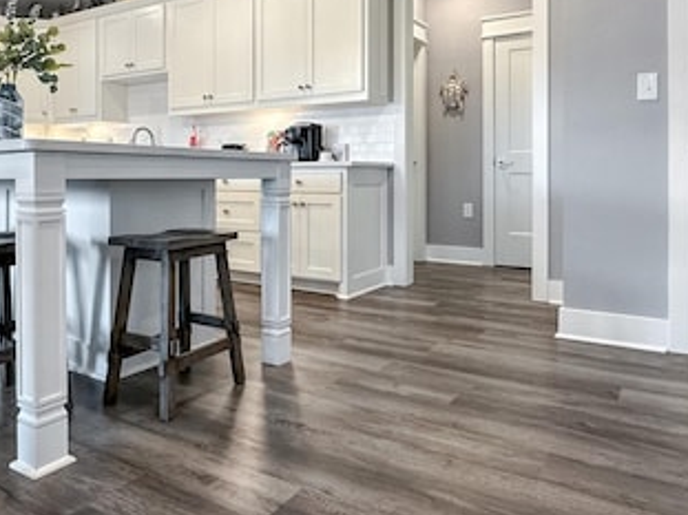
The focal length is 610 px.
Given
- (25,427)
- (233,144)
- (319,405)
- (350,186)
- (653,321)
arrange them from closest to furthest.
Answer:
(25,427) → (319,405) → (653,321) → (350,186) → (233,144)

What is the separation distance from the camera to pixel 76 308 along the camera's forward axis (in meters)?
2.39

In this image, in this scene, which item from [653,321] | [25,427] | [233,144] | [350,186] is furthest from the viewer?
[233,144]

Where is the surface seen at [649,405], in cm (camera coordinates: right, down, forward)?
(103, 48, 223)

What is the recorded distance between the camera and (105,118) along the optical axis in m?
5.67

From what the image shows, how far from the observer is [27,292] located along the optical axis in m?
1.61

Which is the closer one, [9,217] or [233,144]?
[9,217]

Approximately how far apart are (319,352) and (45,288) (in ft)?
4.57

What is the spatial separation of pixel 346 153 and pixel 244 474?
128 inches

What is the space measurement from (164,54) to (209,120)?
0.69 meters

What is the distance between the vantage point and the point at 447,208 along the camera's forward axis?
570 cm

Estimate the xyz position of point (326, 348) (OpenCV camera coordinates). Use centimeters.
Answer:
(-9, 39, 286)

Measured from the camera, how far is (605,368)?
264 centimetres

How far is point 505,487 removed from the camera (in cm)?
166

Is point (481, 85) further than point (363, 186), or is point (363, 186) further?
point (481, 85)

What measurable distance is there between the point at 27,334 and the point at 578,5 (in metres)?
2.75

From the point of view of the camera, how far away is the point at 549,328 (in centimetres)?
329

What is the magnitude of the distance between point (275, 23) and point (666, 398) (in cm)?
346

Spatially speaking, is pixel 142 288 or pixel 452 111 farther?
pixel 452 111

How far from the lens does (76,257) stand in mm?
2340

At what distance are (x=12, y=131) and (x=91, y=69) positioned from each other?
146 inches

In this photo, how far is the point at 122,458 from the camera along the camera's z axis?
1.75 metres

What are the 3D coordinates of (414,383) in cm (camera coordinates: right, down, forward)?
(26, 46, 241)
